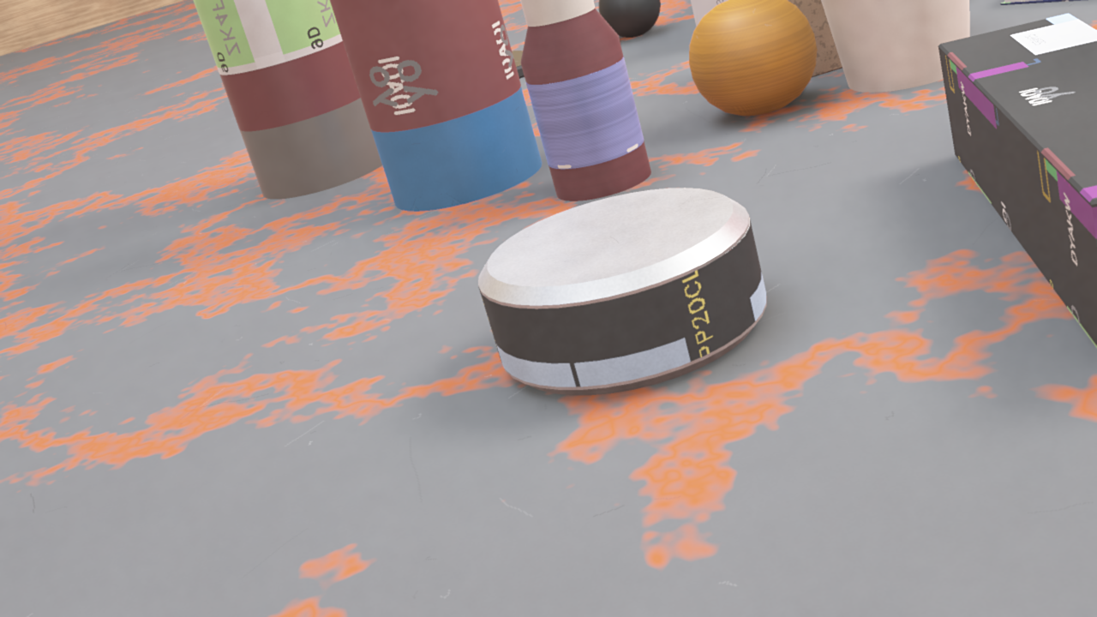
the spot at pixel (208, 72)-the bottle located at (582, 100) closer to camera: The bottle located at (582, 100)
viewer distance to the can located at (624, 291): 35.5 cm
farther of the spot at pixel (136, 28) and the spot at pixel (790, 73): The spot at pixel (136, 28)
